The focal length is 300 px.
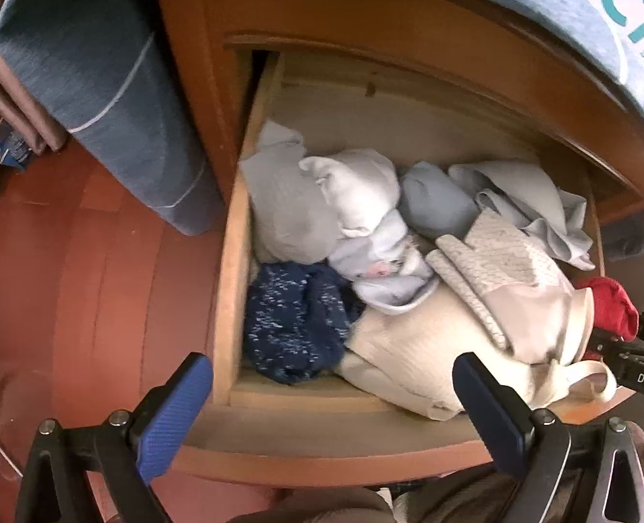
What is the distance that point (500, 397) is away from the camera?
0.070 m

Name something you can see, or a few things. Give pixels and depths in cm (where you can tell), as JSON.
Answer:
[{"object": "navy speckled garment", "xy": [293, 324], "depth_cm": 19.9}, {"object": "wooden drawer", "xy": [236, 270], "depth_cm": 17.3}, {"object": "blue cloth", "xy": [110, 91]}]

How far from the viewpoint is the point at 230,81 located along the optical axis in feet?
0.458

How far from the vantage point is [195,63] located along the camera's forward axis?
0.124 m

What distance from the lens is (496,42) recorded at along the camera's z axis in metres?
0.090

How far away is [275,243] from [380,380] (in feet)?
0.373

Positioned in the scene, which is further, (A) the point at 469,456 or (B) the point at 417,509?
(B) the point at 417,509

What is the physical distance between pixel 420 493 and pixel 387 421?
35.4 cm

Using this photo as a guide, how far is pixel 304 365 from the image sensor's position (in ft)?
0.606

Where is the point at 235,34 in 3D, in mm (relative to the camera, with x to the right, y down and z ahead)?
(-42, -107, 106)

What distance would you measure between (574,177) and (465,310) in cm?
27.6

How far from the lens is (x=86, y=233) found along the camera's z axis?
1.470 ft

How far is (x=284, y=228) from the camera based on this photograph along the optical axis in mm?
180

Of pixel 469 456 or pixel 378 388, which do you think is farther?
pixel 378 388

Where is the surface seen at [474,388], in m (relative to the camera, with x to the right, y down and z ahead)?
(0.050, 0.042, 0.083)

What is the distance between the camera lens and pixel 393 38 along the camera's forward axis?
10.6 cm

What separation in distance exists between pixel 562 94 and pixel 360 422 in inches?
8.44
